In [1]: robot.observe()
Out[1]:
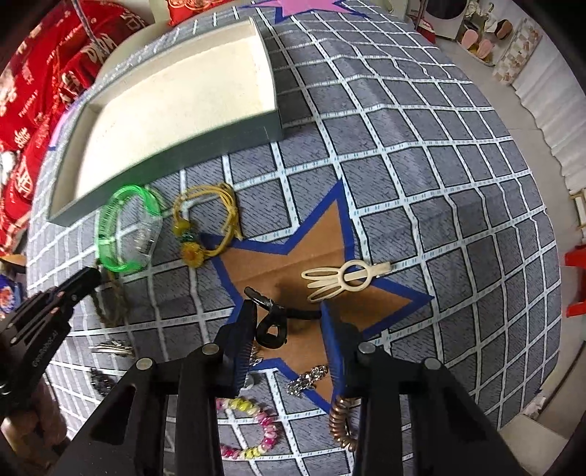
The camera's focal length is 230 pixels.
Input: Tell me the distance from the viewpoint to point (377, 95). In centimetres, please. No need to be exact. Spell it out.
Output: sixteen centimetres
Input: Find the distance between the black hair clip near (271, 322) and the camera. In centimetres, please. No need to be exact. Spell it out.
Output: twelve centimetres
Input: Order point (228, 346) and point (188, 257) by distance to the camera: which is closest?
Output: point (228, 346)
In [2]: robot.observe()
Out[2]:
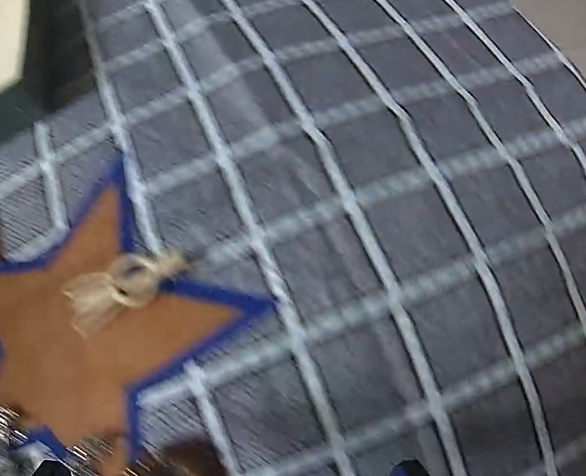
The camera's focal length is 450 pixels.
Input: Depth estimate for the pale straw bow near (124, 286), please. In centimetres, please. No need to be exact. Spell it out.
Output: seventeen centimetres
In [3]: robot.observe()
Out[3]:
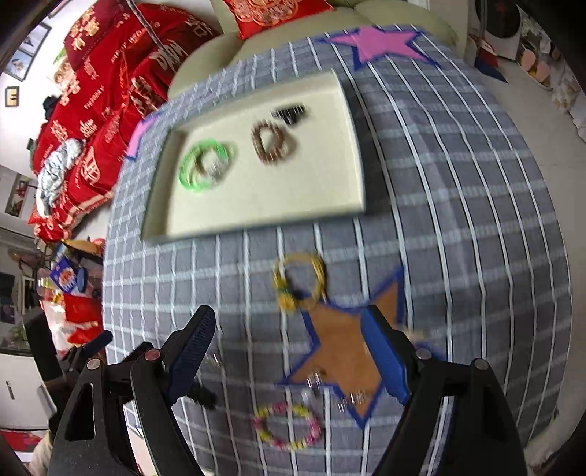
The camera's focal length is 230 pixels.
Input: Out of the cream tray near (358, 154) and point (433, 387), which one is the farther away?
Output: the cream tray near (358, 154)
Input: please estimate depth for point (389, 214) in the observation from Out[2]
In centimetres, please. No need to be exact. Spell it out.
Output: eighteen centimetres
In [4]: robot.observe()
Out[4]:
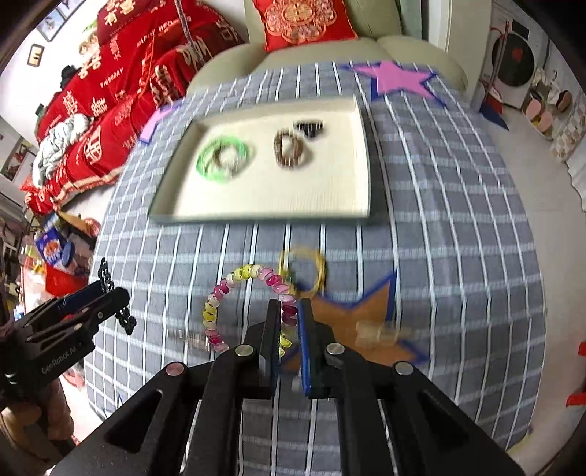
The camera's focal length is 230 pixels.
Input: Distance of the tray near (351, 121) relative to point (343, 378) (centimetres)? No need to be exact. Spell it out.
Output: thirty-seven centimetres
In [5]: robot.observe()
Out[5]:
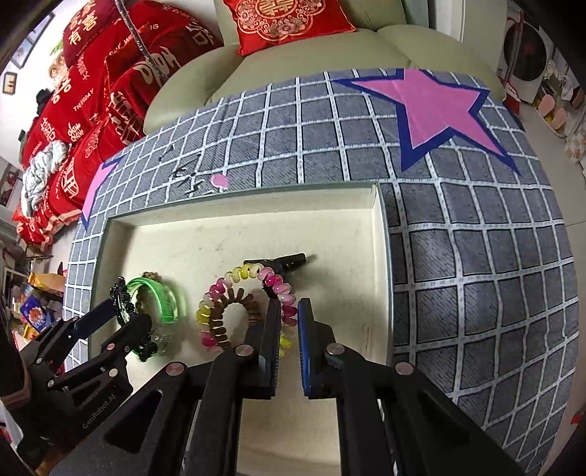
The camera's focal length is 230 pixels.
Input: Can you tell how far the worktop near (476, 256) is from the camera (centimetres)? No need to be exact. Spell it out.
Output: thirteen centimetres
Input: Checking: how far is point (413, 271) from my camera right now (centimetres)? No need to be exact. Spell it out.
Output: fourteen centimetres
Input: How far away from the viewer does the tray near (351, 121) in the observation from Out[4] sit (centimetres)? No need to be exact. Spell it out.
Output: thirty-two centimetres
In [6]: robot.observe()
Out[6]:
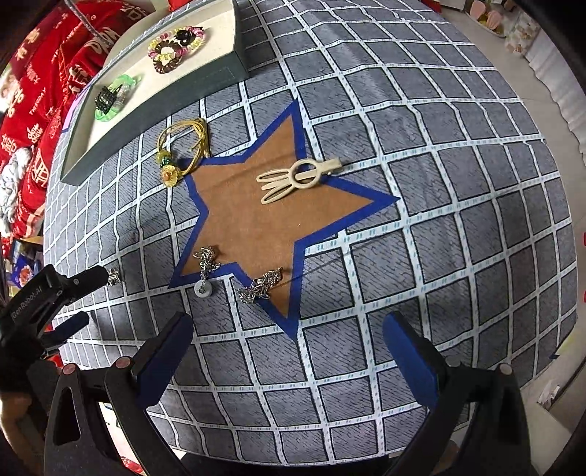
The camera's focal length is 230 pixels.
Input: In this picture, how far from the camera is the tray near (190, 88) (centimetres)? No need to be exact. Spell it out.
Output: fourteen centimetres
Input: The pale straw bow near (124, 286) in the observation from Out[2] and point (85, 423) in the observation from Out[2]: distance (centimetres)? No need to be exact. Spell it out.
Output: six centimetres
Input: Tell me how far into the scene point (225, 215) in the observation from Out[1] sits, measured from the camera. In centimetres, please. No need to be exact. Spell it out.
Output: sixteen centimetres
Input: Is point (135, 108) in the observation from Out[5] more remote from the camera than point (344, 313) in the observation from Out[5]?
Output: yes
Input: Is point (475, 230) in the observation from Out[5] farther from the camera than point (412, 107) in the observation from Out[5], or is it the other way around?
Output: point (412, 107) in the observation from Out[5]
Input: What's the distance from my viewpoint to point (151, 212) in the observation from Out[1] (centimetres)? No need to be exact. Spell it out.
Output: sixteen centimetres
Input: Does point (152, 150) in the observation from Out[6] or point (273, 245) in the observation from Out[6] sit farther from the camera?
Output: point (152, 150) in the observation from Out[6]
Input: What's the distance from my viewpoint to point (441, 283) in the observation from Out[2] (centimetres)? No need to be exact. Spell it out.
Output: seventeen centimetres
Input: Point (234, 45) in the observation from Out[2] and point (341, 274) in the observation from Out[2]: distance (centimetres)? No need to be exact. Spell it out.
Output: thirteen centimetres
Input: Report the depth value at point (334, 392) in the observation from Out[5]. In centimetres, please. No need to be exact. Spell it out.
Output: six centimetres
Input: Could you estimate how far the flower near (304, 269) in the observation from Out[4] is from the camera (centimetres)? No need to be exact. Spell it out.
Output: twenty-six centimetres
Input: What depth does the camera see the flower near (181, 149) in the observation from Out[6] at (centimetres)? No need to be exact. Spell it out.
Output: sixteen centimetres
